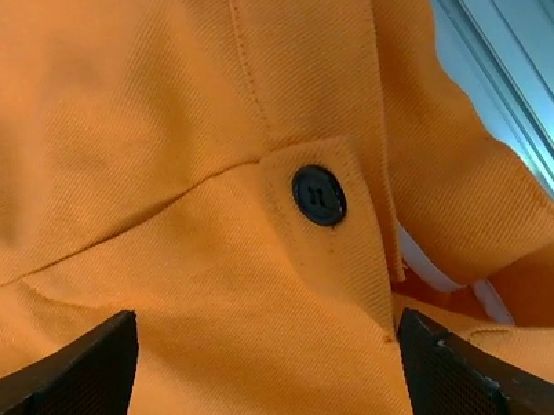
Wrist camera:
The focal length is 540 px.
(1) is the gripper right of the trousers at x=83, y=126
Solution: Yes.
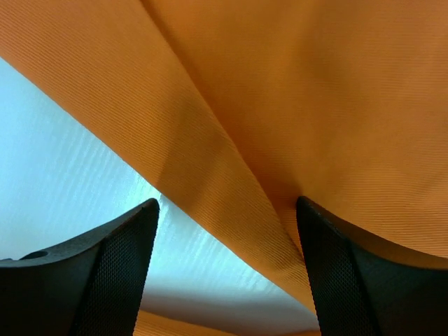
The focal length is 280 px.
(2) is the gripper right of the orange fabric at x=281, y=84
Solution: No.
